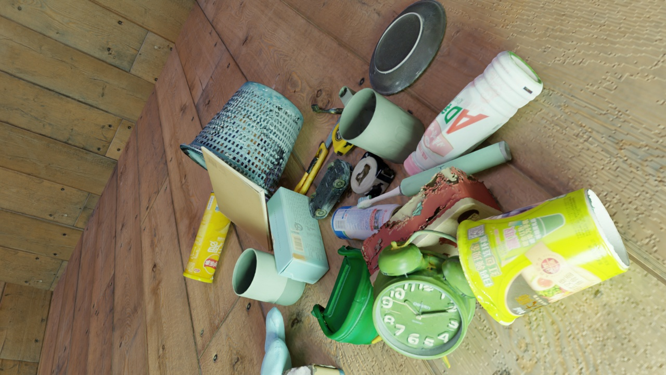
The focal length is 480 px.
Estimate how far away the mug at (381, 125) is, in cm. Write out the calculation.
Edges: (339, 94), (422, 136)
True span ≈ 14.3 cm
Apparent span = √((422 − 339)² + (136 − 94)²) = 93 px
Depth = focal length × true span ÷ apparent span = 480 × 14.3 ÷ 93 = 73.8 cm
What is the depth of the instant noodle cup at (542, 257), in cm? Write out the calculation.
Edges: (467, 281), (610, 216)
True span ≈ 15.0 cm
Apparent span = √((610 − 467)² + (281 − 216)²) = 157 px
Depth = focal length × true span ÷ apparent span = 480 × 15.0 ÷ 157 = 45.9 cm
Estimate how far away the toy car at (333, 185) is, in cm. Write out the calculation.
Edges: (346, 162), (313, 218)
True span ≈ 11.4 cm
Apparent span = √((346 − 313)² + (218 − 162)²) = 65 px
Depth = focal length × true span ÷ apparent span = 480 × 11.4 ÷ 65 = 84.2 cm
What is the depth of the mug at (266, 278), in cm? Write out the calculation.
Edges: (233, 269), (305, 286)
True span ≈ 13.0 cm
Apparent span = √((305 − 233)² + (286 − 269)²) = 74 px
Depth = focal length × true span ÷ apparent span = 480 × 13.0 ÷ 74 = 84.3 cm
